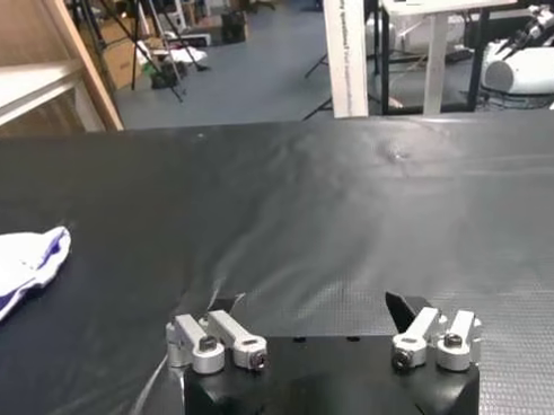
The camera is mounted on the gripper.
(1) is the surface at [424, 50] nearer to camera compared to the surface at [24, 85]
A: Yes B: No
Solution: B
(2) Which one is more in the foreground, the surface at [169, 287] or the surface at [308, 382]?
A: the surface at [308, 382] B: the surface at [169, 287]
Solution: A
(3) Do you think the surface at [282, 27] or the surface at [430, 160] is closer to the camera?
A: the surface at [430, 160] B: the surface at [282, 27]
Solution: A
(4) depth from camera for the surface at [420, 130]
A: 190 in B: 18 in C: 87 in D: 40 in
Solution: B
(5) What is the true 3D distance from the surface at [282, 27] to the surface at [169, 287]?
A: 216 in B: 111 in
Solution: A
